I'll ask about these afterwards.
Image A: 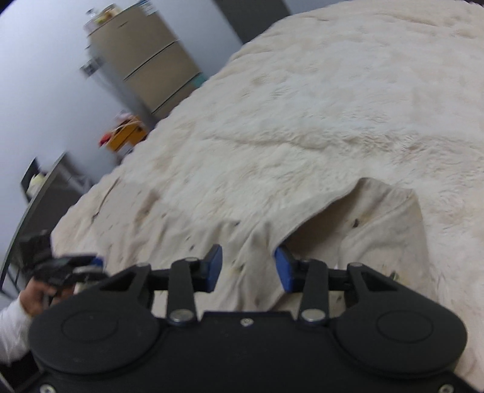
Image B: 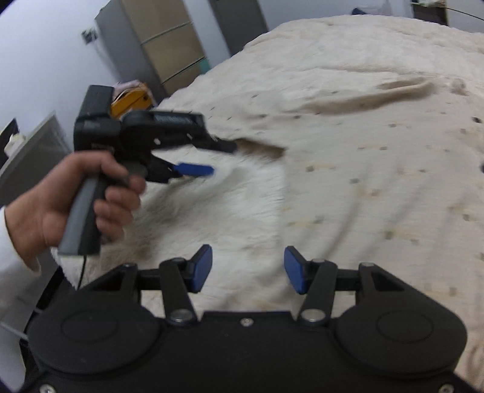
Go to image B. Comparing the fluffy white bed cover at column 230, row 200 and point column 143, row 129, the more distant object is the fluffy white bed cover at column 230, row 200.
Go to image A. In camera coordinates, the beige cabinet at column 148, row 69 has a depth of 95.0 centimetres.
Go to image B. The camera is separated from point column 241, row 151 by 33.7 centimetres.
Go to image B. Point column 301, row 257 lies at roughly 10.9 centimetres from the camera.
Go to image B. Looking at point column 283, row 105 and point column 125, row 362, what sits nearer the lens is point column 125, row 362.
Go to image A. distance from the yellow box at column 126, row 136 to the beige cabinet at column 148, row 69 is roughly 37.3 centimetres
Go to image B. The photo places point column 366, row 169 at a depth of 25.5 centimetres.
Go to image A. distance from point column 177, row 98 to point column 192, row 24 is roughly 86.9 centimetres
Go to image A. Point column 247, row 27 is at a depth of 161.8 centimetres.
